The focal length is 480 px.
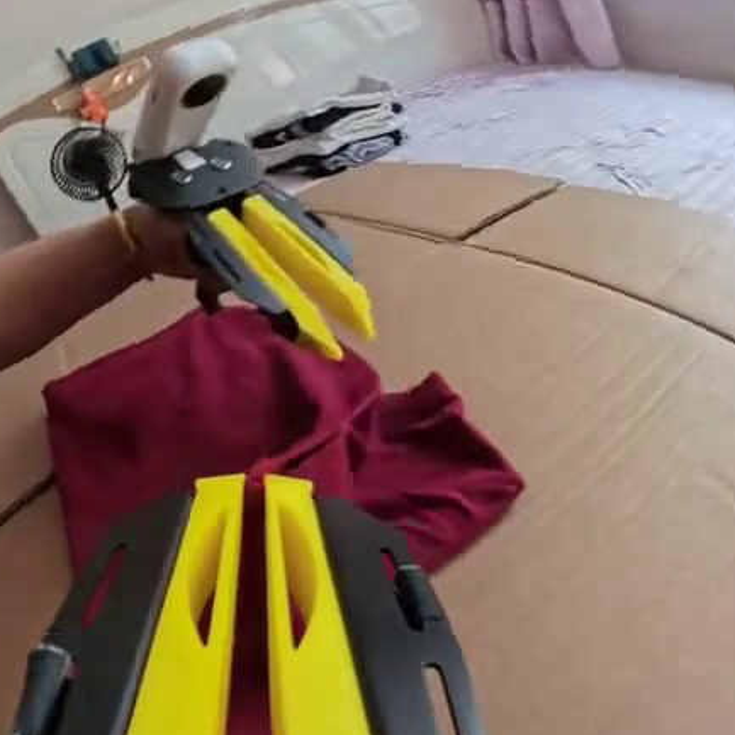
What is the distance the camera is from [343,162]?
6.850ft

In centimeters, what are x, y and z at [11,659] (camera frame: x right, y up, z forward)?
(-46.5, -37.5, 42.6)

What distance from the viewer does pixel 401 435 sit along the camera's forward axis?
2.013 ft

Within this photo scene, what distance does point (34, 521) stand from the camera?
651mm

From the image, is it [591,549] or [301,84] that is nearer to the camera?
[591,549]

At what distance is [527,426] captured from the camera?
58.2 centimetres

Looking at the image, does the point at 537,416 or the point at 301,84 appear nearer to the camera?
the point at 537,416

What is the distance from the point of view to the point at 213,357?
899 millimetres

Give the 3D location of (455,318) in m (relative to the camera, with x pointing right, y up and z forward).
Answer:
(0.150, 0.085, 0.821)

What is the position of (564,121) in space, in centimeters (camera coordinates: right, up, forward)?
(91.8, 112.2, 201.8)

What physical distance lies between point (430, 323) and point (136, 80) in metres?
2.586

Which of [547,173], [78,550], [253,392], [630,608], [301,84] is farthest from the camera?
[301,84]

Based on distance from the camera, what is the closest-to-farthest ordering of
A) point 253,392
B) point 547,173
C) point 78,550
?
point 78,550
point 253,392
point 547,173

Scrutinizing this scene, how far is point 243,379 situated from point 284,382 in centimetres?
8.9

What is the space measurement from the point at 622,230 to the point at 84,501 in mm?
1144

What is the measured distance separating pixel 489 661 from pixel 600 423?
318 mm

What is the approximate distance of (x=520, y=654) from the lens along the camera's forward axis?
35.9 centimetres

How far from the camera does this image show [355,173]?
1847 millimetres

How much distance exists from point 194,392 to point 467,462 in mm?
497

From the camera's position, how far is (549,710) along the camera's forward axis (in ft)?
1.025

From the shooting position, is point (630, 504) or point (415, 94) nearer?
point (630, 504)

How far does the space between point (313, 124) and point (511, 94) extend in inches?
54.80

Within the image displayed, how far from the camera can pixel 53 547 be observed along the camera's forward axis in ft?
1.939
